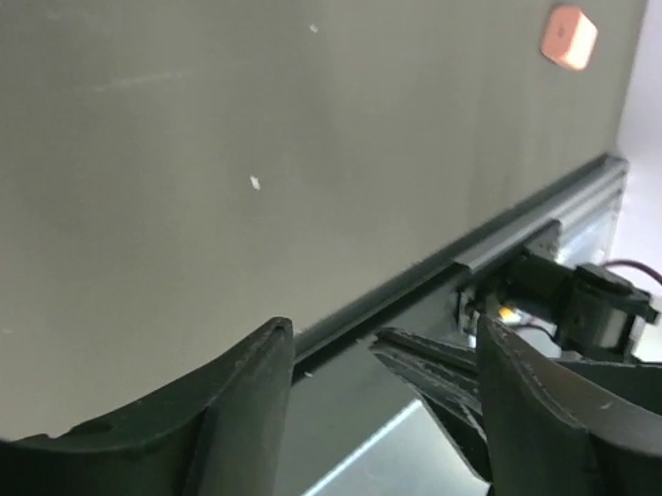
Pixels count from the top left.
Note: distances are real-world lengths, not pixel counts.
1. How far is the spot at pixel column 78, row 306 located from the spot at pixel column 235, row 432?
19.3 cm.
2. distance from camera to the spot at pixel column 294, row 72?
29.5 cm.
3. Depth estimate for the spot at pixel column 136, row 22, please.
23.3 cm.
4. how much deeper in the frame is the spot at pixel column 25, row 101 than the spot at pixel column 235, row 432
12.1 cm.
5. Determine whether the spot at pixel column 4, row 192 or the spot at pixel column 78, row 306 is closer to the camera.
The spot at pixel column 4, row 192.
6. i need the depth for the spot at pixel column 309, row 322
37.7 cm.
